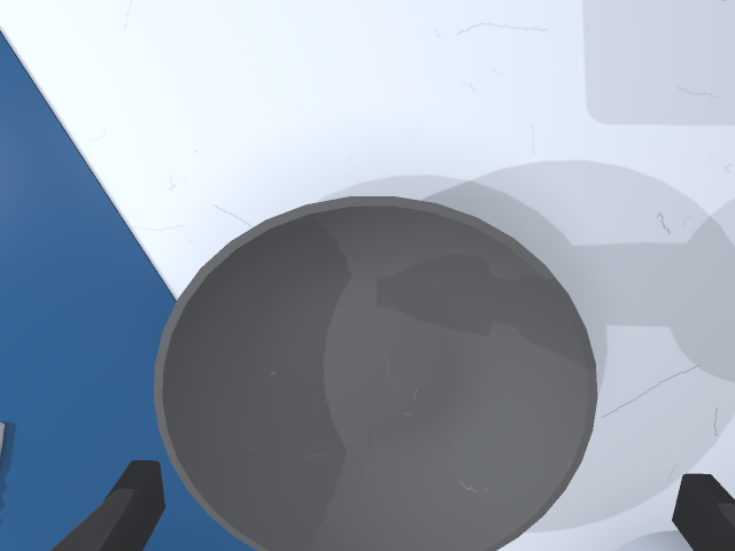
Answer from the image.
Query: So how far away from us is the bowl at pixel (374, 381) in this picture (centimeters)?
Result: 21.1
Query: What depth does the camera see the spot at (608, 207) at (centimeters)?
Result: 19.1
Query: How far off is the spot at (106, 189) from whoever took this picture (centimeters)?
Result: 19.2
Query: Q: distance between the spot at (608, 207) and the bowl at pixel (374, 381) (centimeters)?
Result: 11.1
